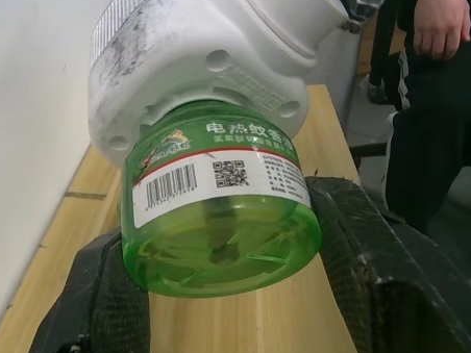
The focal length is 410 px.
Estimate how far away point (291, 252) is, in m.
0.086
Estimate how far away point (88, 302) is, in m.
0.069
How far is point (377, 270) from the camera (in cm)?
6.2
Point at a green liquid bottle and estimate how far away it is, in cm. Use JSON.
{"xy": [229, 171], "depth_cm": 7.5}
